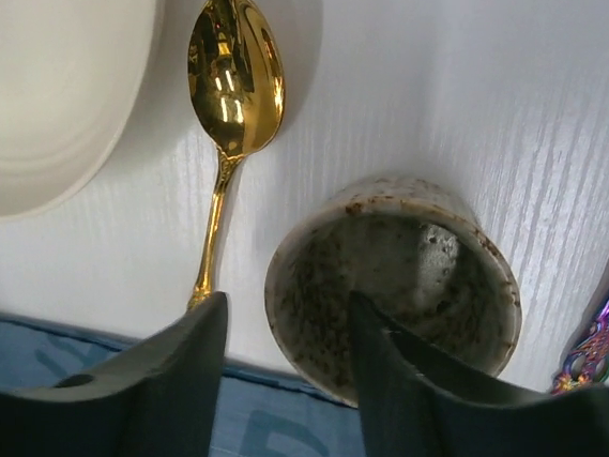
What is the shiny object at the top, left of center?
A gold spoon
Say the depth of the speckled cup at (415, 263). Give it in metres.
It's 0.137 metres away.
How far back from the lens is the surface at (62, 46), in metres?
0.153 metres or so.
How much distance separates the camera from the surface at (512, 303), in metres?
Roughly 0.101 metres.
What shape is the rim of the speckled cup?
The rim of the cup is round.
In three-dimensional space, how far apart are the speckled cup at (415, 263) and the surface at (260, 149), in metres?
roughly 0.065 metres
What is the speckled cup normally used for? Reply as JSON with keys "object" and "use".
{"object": "speckled cup", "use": "holding drinks"}
